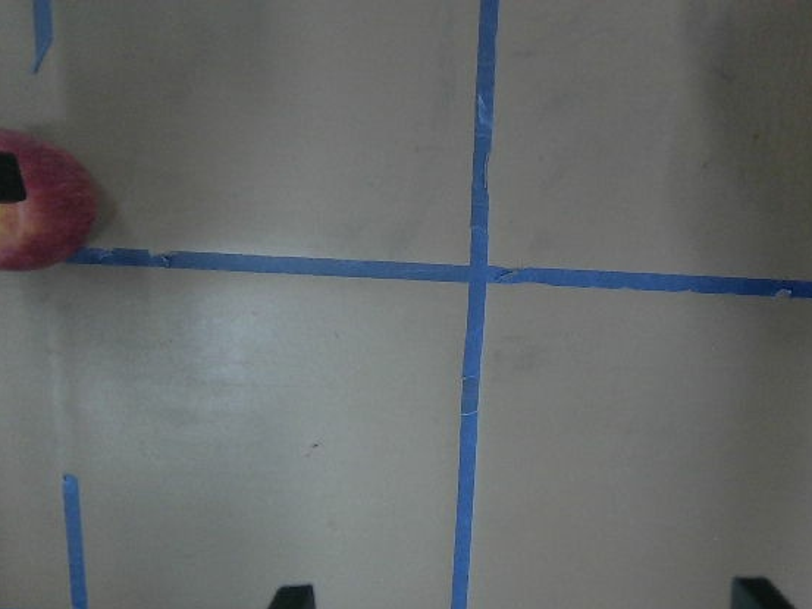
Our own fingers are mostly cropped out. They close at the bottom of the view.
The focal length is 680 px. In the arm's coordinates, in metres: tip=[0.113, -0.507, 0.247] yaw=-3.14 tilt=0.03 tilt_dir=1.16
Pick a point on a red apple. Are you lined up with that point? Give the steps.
Red apple: at (43, 228)
Where the gripper would land: (495, 390)
Offset right in the picture ≈ -0.227 m
Offset up in the picture ≈ 0.097 m
Picture right, in the arm's axes = (cos(yaw), sin(yaw)) = (cos(-3.14), sin(-3.14)) = (-1.000, -0.002)
Picture up, in the arm's axes = (-sin(yaw), cos(yaw)) = (0.002, -1.000)
Move = offset right × picture right + offset up × picture up = -0.227 × (-1.000, -0.002) + 0.097 × (0.002, -1.000) = (0.227, -0.097) m
Target = tip + move = (0.113, -0.507) + (0.227, -0.097) = (0.340, -0.604) m
Length of the move = √(0.227² + (-0.097)²) = 0.247 m
Lined up (within 0.02 m)? 0.247 ≥ 0.02, so no
